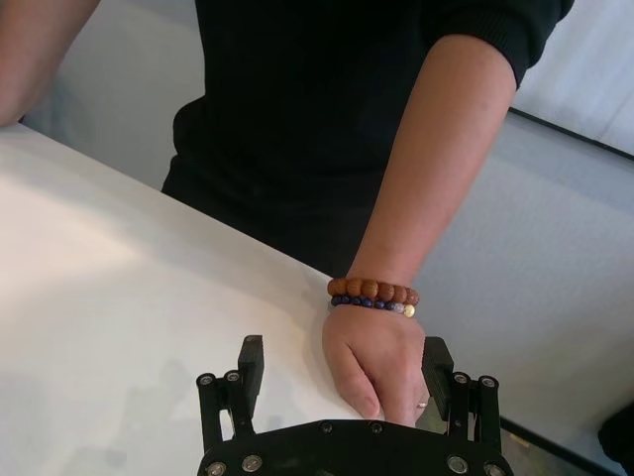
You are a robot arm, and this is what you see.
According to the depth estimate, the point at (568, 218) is 1137 mm from the camera.
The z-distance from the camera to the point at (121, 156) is 1543 mm.
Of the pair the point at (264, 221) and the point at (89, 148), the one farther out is the point at (89, 148).
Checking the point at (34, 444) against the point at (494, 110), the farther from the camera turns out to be the point at (494, 110).
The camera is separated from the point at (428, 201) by 302 mm.
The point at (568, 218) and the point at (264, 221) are 1015 mm apart.
